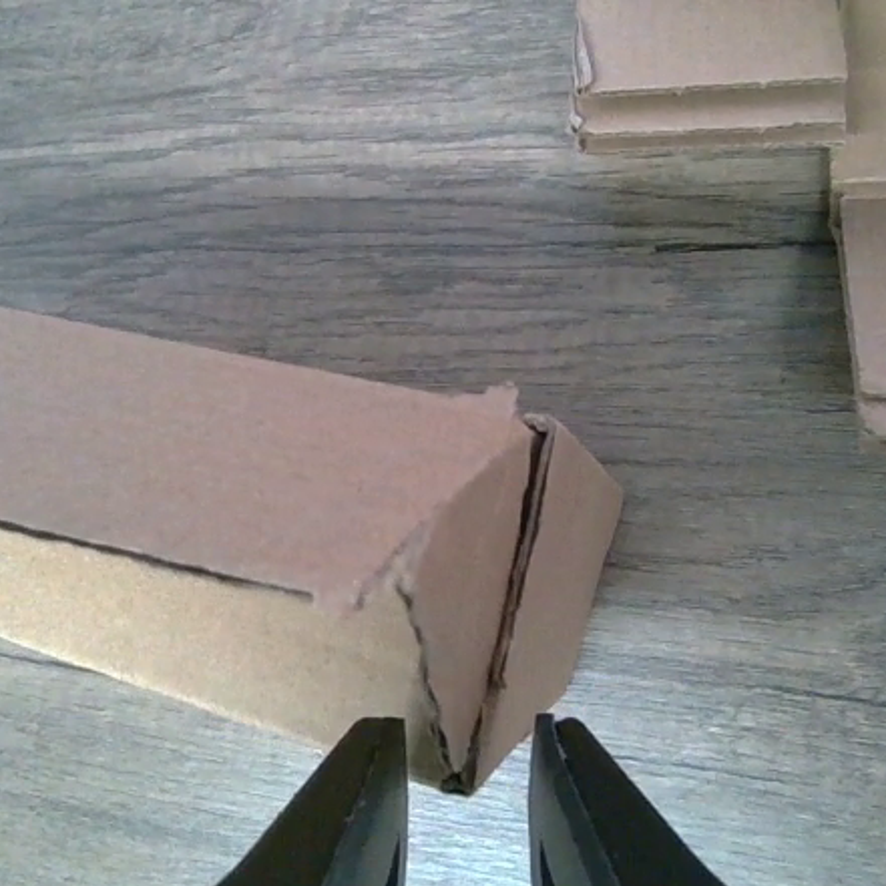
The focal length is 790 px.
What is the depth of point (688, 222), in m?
0.191
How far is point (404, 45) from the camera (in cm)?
21.6
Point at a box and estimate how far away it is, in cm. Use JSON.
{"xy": [670, 71], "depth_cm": 16.5}
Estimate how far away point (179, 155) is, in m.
0.233
